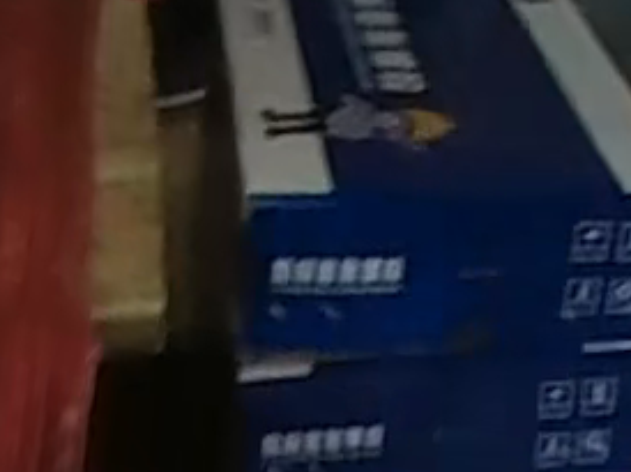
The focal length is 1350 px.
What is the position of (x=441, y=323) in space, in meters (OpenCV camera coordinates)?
(0.080, 0.056, 0.867)

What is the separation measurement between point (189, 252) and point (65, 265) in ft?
2.815

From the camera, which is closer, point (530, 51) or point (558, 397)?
point (558, 397)

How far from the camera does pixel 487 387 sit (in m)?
0.903

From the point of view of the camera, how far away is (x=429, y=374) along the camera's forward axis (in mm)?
889

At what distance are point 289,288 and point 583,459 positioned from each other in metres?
0.261

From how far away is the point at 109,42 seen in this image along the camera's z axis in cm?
75.3

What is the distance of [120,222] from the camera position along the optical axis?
2.520ft

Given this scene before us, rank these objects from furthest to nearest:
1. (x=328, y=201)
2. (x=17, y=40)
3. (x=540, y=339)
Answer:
1. (x=540, y=339)
2. (x=328, y=201)
3. (x=17, y=40)

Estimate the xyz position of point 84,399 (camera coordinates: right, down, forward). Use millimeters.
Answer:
(-87, 62, 527)

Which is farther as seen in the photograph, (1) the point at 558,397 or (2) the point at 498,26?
(2) the point at 498,26

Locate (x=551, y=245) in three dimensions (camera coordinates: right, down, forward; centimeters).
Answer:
(14.9, 0.6, 84.7)

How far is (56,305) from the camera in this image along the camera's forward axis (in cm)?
55.3

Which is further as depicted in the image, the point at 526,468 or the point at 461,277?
the point at 526,468

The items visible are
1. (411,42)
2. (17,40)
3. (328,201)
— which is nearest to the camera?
(17,40)

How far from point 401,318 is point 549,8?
0.353m

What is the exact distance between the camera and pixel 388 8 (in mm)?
1056

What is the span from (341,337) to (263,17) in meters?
0.286

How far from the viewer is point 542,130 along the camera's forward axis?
3.035 feet

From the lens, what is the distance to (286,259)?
32.35 inches

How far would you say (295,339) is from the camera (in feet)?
2.812

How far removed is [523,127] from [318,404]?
234 mm

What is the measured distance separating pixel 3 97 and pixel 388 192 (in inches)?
9.17
